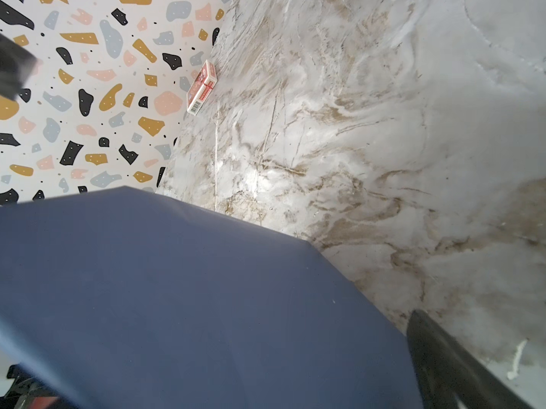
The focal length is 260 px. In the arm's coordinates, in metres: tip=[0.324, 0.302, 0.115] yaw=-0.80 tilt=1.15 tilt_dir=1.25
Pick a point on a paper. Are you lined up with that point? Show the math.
Paper: at (164, 299)
Going straight down, the gripper lands at: (284, 324)
Gap right in the picture ~ -0.004 m
Gap up in the picture ~ 0.007 m
Picture right, in the arm's axes = (cos(yaw), sin(yaw)) = (cos(-0.80), sin(-0.80)) = (0.697, -0.717)
Picture up, in the arm's axes = (-sin(yaw), cos(yaw)) = (0.717, 0.697)
Move = gap right * picture right + gap up * picture up = -0.004 * (0.697, -0.717) + 0.007 * (0.717, 0.697) = (0.002, 0.008) m
New position = tip + move = (0.324, 0.302) + (0.002, 0.008) = (0.326, 0.310) m
Length of the move = sqrt(0.002**2 + 0.008**2) = 0.008 m
Lined up (within 0.02 m)? 0.008 < 0.02, so yes
